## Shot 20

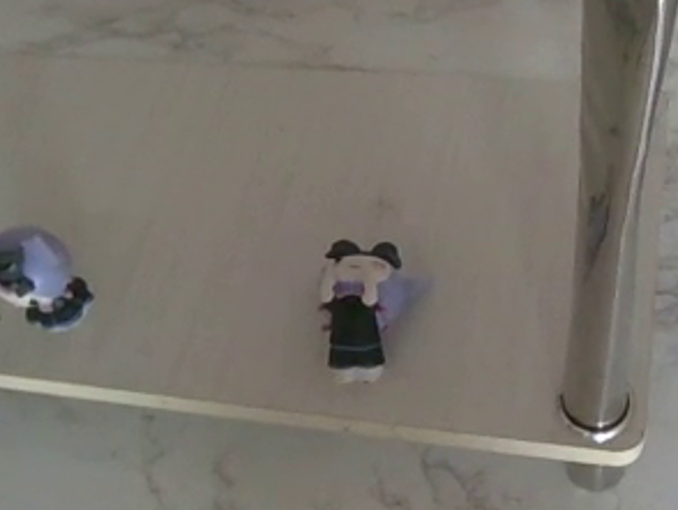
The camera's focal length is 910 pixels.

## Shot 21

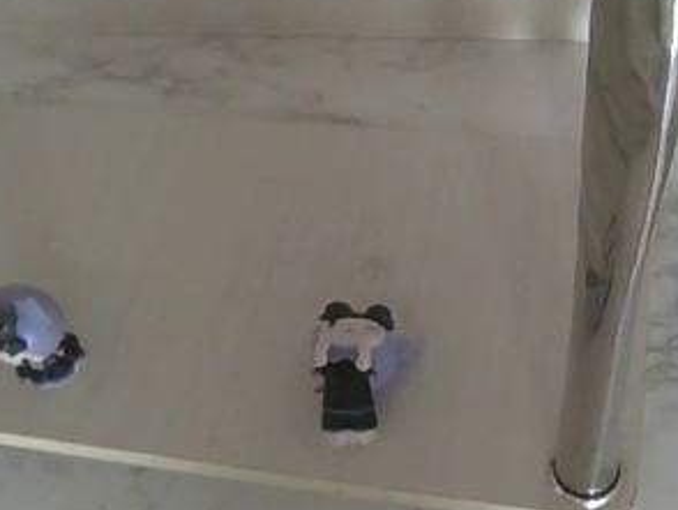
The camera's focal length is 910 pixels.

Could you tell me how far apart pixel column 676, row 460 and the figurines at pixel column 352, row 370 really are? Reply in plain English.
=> Roughly 6.8 inches.
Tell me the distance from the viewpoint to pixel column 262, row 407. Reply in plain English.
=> That's 15.8 inches.
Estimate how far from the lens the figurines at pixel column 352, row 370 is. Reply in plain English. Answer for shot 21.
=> I'd estimate 14.6 inches.
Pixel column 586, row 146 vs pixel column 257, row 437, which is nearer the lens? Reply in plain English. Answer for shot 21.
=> Pixel column 586, row 146 is in front.
